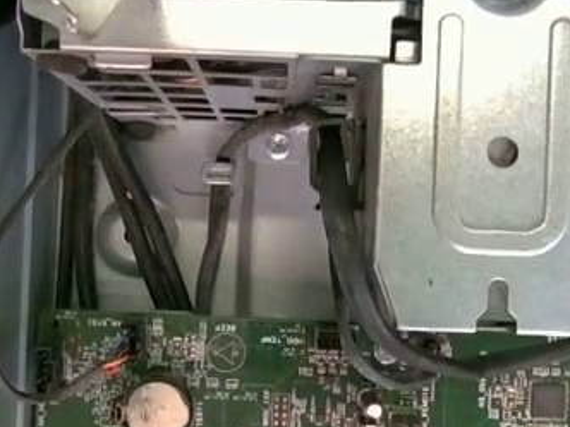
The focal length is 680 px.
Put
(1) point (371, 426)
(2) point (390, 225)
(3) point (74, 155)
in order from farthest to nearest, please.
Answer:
(3) point (74, 155), (1) point (371, 426), (2) point (390, 225)

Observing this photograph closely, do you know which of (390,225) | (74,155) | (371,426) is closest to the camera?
(390,225)

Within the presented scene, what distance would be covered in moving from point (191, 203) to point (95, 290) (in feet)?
0.144

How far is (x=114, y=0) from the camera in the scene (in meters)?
0.136

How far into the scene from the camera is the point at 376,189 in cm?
13.5

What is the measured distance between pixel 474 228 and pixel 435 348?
0.087 meters

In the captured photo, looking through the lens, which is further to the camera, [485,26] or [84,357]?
[84,357]

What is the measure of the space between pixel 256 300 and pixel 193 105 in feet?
0.233

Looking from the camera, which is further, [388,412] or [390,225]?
[388,412]

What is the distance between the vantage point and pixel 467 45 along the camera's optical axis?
0.135 meters

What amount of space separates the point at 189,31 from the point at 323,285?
0.378 feet

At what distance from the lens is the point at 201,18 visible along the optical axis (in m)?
0.136

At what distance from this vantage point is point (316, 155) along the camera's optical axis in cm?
15.6

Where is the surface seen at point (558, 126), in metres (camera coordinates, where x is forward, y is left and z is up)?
(0.134, -0.053, 0.017)

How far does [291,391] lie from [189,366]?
0.108ft

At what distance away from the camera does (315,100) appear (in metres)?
0.174

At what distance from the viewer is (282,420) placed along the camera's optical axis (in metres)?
0.213

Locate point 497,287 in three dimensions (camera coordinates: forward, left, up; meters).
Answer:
(0.134, -0.041, -0.015)

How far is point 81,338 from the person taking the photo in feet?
0.700

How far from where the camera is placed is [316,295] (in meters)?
0.229

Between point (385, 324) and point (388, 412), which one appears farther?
point (388, 412)

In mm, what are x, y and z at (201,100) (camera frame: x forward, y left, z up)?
(189, 23, 31)

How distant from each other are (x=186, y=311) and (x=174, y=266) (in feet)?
0.050
